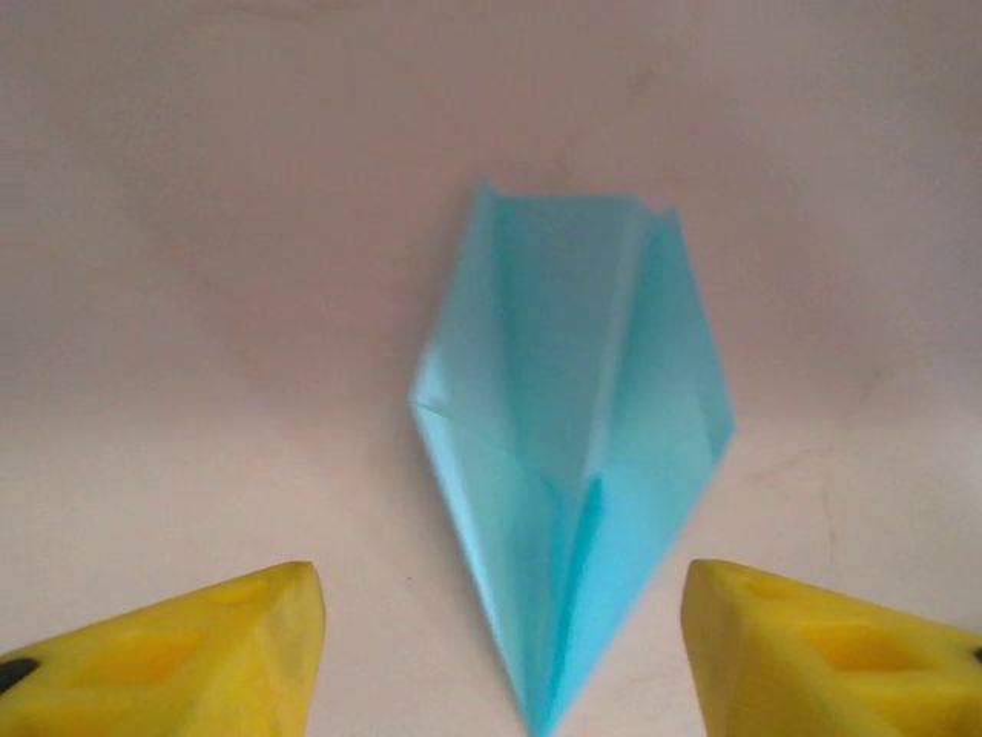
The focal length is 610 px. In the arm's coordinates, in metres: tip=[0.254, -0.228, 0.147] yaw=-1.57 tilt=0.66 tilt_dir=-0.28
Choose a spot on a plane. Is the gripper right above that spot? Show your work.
Plane: pixel (576, 446)
Spot straight below the gripper: (426, 527)
Offset right in the image ~ 0.057 m
Offset up in the image ~ 0.029 m
Image right, in the arm's axes = (cos(yaw), sin(yaw)) = (cos(-1.57), sin(-1.57)) = (0.001, -1.000)
Image up, in the arm's axes = (-sin(yaw), cos(yaw)) = (1.000, 0.001)
Move = offset right * image right + offset up * image up = 0.057 * (0.001, -1.000) + 0.029 * (1.000, 0.001) = (0.029, -0.057) m
New position = tip + move = (0.254, -0.228) + (0.029, -0.057) = (0.283, -0.285) m
Length of the move = sqrt(0.029**2 + (-0.057)**2) = 0.064 m
Lined up (within 0.02 m)? 0.064 >= 0.02, so no
